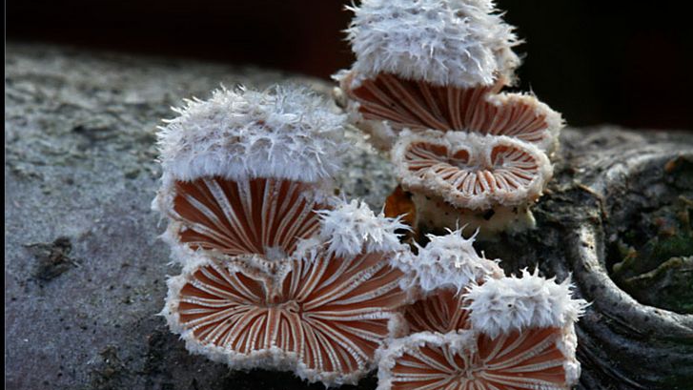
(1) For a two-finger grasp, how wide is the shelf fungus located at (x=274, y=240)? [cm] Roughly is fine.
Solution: Around 2 cm, I'd say.
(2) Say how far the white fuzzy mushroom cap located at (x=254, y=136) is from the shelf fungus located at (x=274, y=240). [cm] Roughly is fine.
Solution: ~1 cm
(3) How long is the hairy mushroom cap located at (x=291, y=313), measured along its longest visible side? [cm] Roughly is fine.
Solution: It comes to about 2 cm.
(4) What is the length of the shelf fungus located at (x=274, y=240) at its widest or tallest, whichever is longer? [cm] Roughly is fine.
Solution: I'd put the shelf fungus located at (x=274, y=240) at 3 cm.
